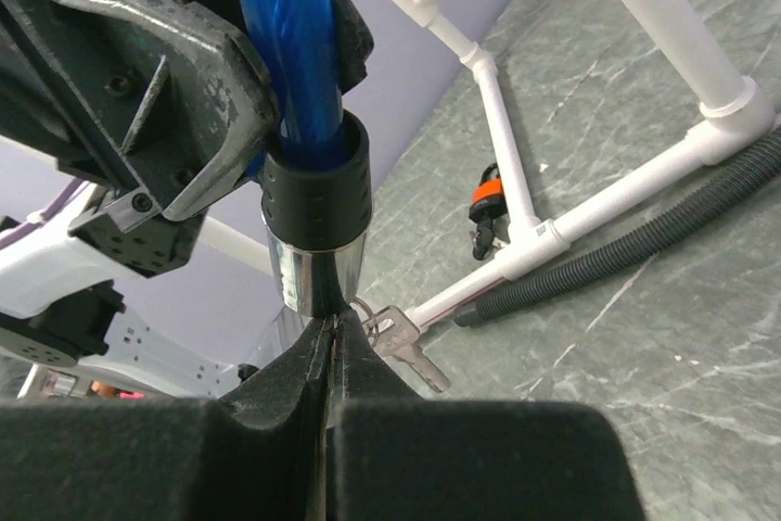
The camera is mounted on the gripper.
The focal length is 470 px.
| the black ribbed hose seen at (x=756, y=165) left-right offset from the gripper axis | Right: 0.286 m. |
| the black ribbed hose seen at (x=756, y=165) approach-axis distance ahead of gripper | 0.179 m. |
